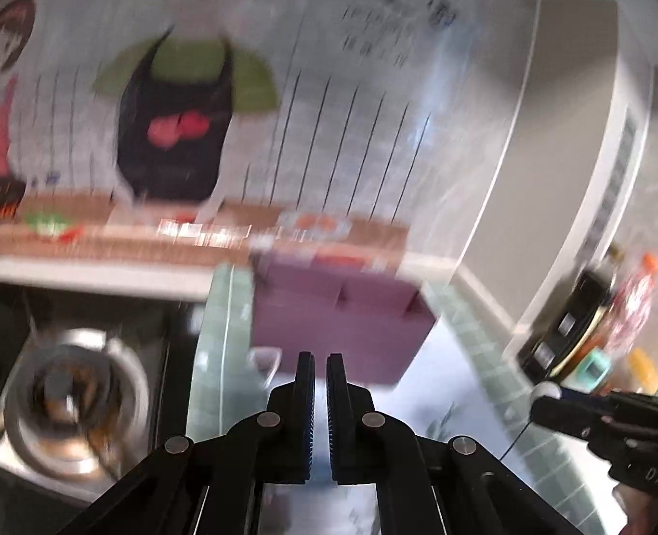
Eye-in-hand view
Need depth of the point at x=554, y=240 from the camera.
0.361 m.
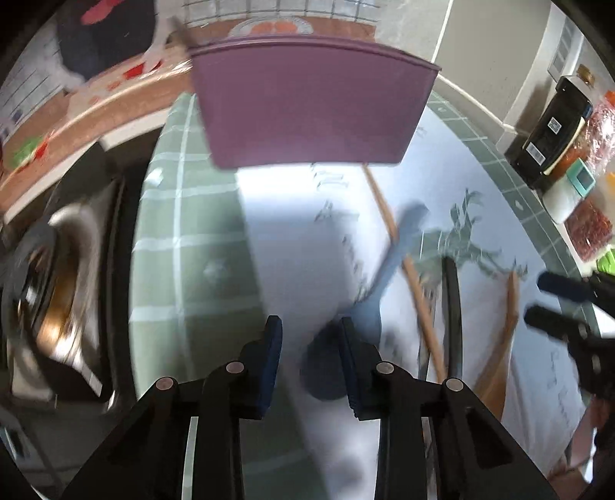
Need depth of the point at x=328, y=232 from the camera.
0.164 m.
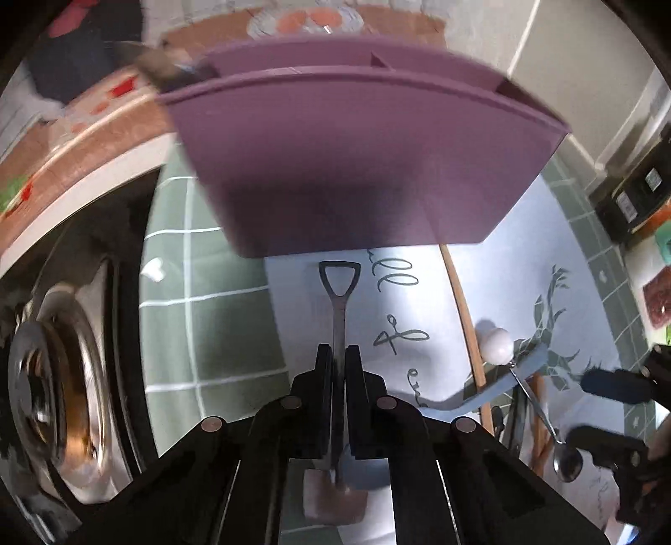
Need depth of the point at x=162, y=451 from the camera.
0.087 m.
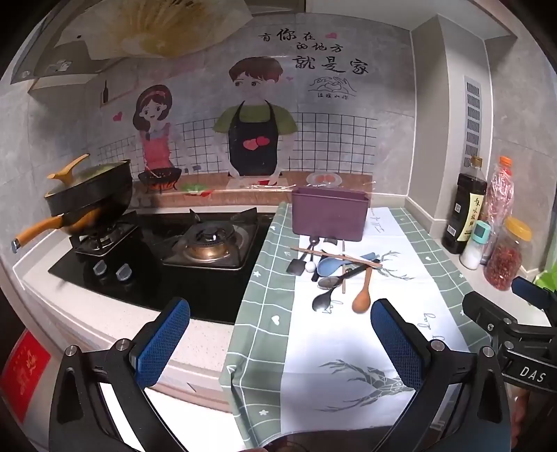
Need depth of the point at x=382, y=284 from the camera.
0.373 m.
